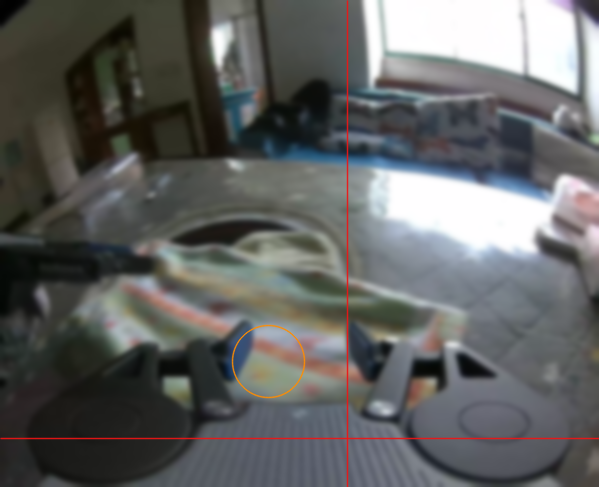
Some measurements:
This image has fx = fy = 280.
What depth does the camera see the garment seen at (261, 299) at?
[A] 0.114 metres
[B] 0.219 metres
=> [B] 0.219 metres
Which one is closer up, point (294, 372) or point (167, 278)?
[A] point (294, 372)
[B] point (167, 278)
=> [A] point (294, 372)
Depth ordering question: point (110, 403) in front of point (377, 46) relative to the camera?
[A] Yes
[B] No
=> [A] Yes
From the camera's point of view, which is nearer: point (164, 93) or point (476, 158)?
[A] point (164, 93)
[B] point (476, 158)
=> [B] point (476, 158)
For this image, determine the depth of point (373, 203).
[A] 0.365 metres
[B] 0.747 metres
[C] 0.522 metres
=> [A] 0.365 metres
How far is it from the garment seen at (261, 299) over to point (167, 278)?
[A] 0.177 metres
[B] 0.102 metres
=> [B] 0.102 metres
